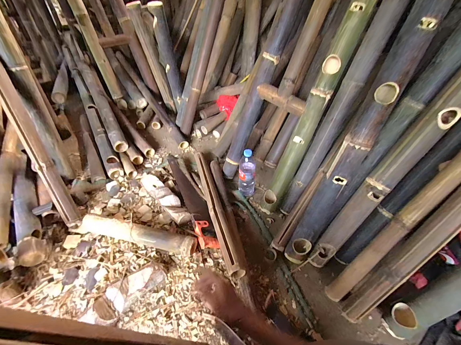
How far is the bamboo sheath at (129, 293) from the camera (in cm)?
69.1
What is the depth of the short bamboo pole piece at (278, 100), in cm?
83.4
